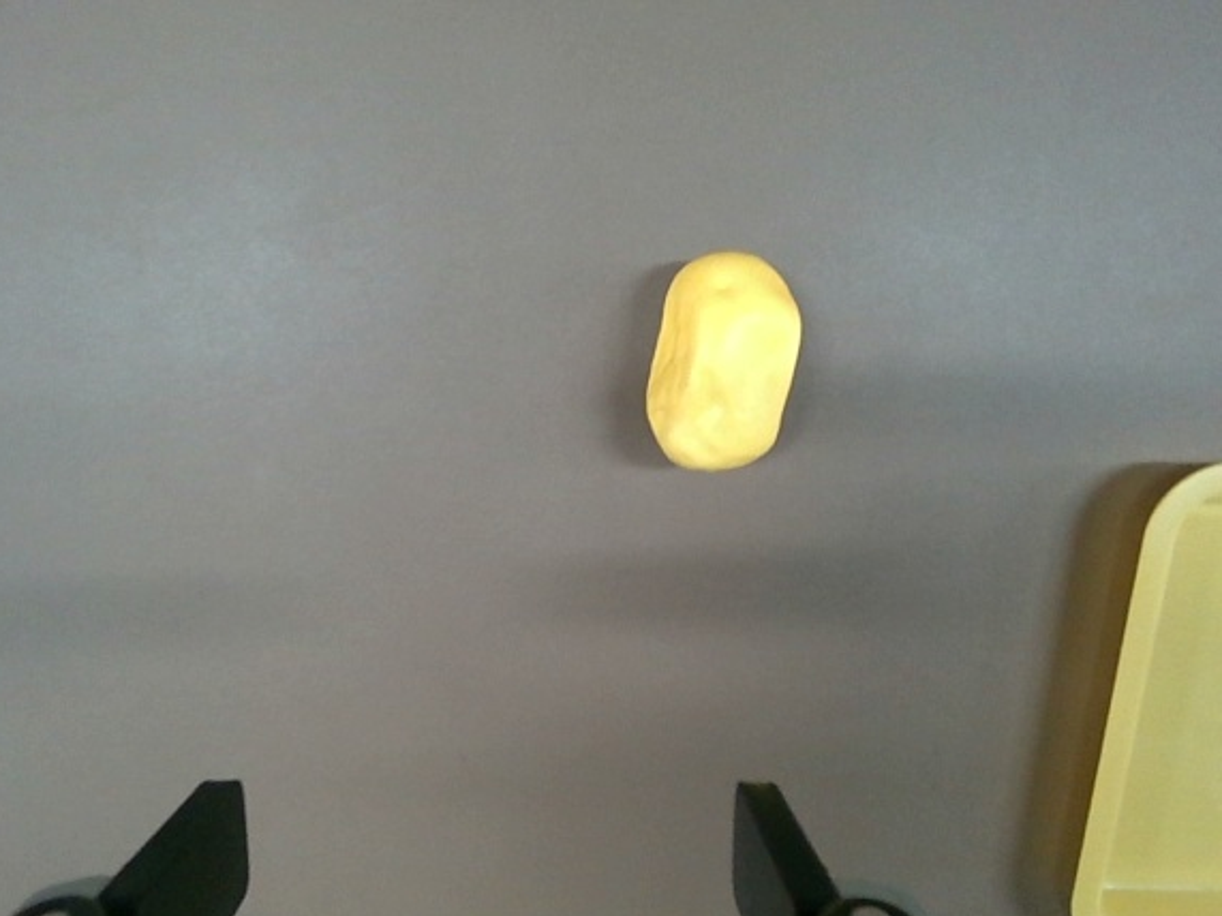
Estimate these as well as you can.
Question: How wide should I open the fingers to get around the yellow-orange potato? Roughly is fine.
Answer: 0.06m

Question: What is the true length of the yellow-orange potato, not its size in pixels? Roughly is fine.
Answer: 0.09m

